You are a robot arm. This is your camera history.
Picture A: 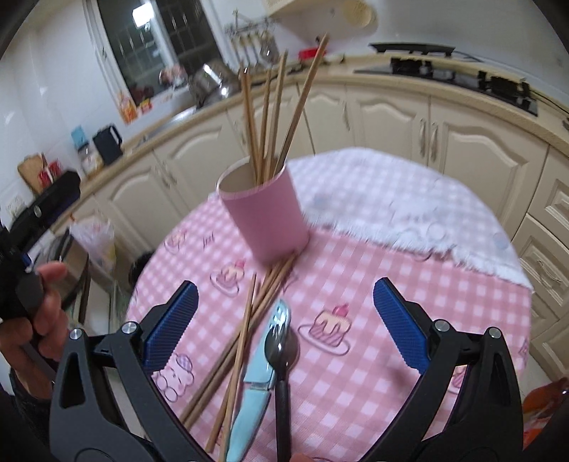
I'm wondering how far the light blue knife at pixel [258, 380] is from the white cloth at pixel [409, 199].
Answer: 11.5 in.
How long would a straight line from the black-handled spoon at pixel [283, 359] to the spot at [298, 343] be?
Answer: 1.0 in.
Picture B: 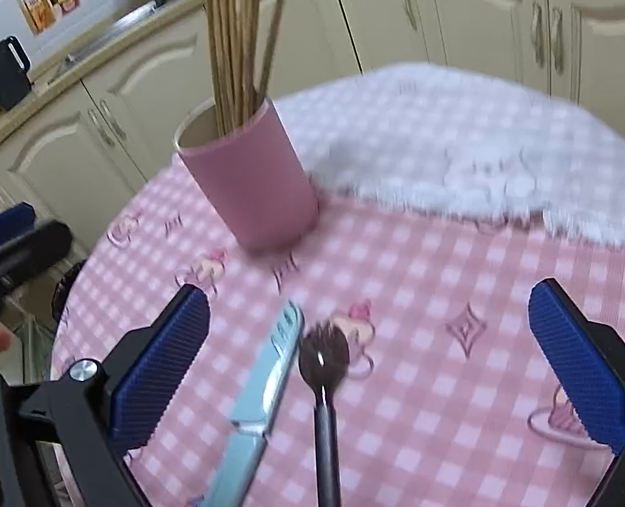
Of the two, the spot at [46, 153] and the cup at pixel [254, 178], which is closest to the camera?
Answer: The cup at pixel [254, 178].
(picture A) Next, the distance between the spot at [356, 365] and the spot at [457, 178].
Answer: 27.2 in.
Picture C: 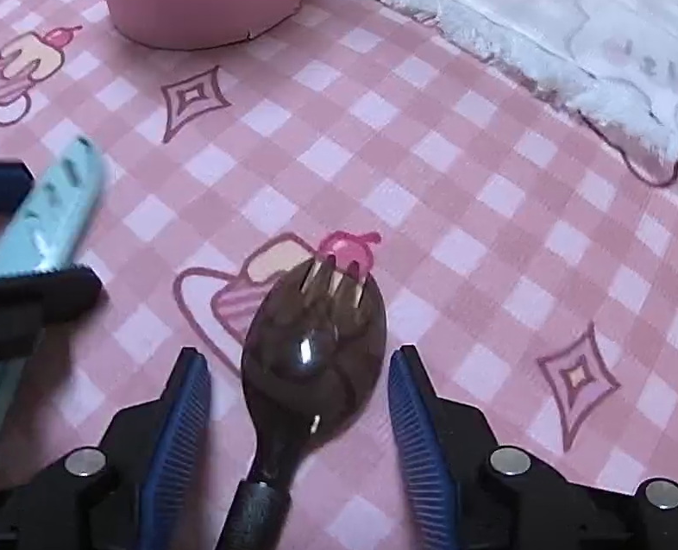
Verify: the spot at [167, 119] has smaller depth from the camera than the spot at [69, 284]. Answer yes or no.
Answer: No.
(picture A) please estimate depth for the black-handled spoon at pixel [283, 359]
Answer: 6.7 in.
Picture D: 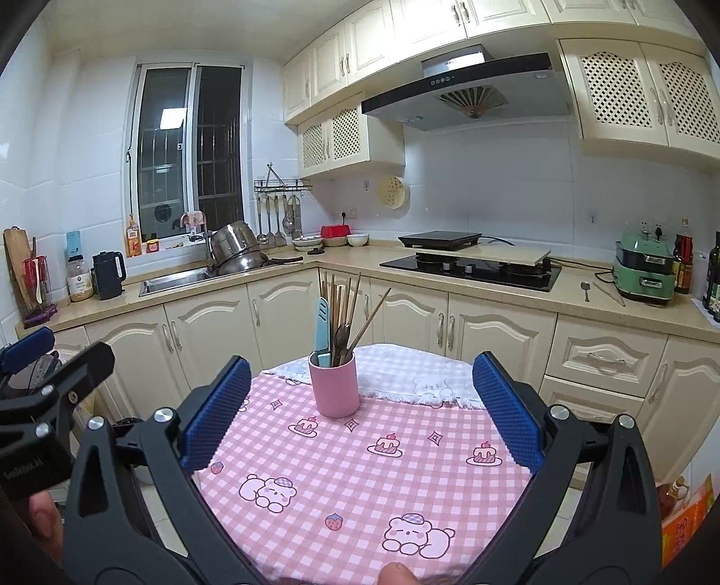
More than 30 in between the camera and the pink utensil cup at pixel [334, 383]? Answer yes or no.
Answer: No.
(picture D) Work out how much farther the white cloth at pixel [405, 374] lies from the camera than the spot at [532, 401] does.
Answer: 19.6 in.
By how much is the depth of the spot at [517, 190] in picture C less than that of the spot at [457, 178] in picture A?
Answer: 15.7 in.
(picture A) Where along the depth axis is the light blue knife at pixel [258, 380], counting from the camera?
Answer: 6.4 in.
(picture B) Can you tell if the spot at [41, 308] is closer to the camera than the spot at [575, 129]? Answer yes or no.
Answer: No.
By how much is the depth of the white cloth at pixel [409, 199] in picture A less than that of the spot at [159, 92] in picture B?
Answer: 31.6 in.
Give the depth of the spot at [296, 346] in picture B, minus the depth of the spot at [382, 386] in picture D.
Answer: -10.6 in.
